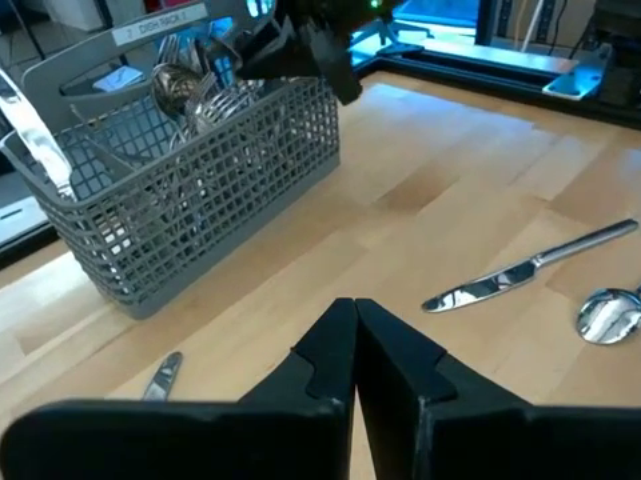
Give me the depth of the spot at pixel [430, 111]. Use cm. 62.4 centimeters
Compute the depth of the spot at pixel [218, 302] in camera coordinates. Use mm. 389 millimeters
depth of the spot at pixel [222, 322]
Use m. 0.372 meters
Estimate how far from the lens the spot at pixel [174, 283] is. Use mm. 392 millimeters
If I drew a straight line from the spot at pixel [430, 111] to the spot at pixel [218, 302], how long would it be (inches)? 16.4 inches
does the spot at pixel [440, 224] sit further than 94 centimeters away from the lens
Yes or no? No
